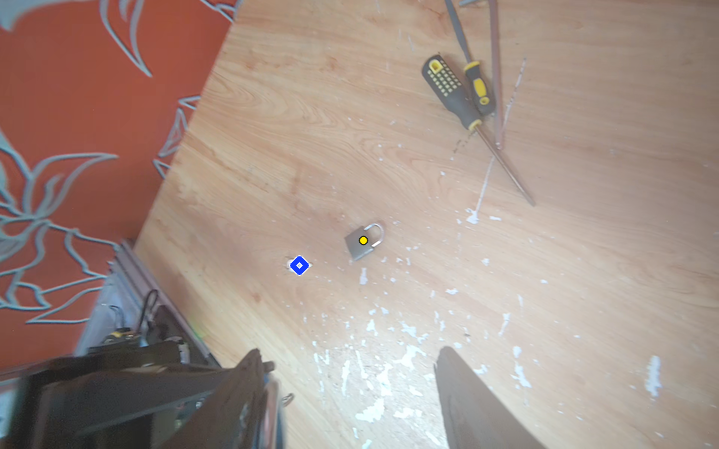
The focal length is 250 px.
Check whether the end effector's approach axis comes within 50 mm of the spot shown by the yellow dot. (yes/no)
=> no
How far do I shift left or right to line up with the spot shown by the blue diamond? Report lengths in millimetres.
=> 70 mm to the left
